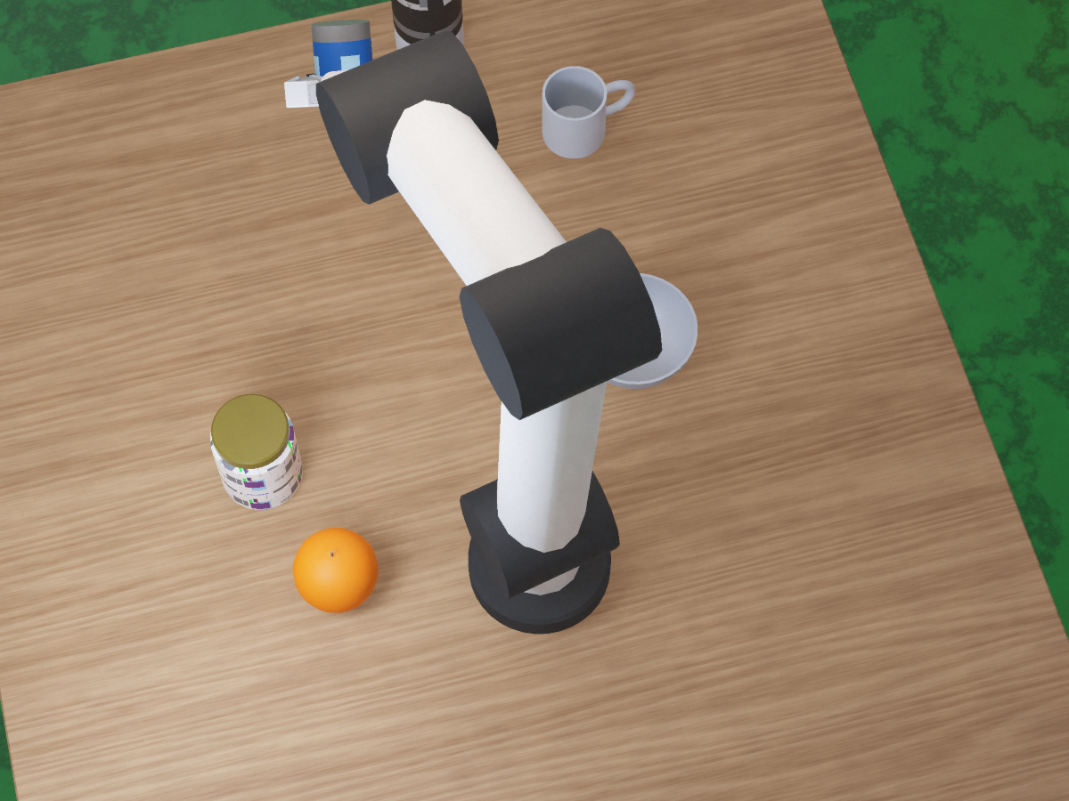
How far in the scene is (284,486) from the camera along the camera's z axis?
2202 millimetres

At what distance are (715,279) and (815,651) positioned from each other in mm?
420

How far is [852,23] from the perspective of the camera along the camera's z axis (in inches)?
137.08

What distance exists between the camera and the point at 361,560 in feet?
7.011

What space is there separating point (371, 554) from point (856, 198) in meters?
0.665

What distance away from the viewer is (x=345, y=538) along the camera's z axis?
7.036 ft

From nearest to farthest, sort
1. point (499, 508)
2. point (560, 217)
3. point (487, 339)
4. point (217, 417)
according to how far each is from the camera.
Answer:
point (487, 339), point (499, 508), point (217, 417), point (560, 217)

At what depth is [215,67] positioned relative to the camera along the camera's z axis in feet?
8.082

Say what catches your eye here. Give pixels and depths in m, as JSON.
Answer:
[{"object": "mug", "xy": [578, 110], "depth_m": 2.432}]

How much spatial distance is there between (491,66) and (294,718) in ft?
2.532

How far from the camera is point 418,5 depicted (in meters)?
2.356

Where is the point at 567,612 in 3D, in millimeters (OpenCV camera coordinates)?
(32, 205, 2148)

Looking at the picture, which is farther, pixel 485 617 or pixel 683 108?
pixel 683 108

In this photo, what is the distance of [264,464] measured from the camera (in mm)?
2142

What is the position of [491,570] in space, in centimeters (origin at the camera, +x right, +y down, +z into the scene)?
(-4.1, 16.0, 210.4)

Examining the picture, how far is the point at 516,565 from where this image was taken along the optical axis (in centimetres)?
204.4

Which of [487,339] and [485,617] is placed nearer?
[487,339]

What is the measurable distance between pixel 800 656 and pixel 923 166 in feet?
4.547
